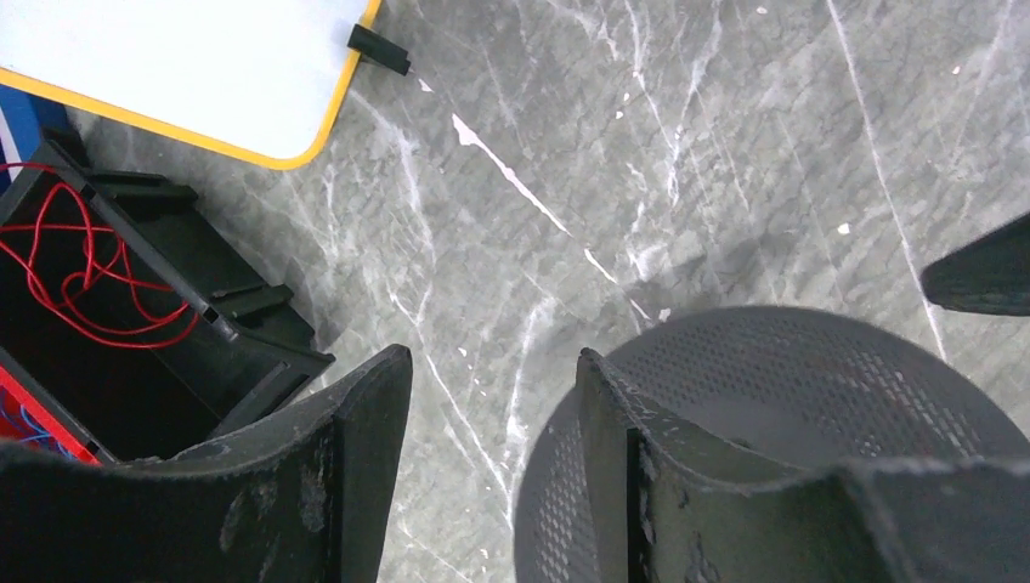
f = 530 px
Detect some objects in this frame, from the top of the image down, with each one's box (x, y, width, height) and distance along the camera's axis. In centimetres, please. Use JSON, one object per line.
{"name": "white board", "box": [0, 0, 369, 160], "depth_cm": 26.8}
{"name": "black plastic box", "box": [0, 142, 333, 320], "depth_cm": 35.8}

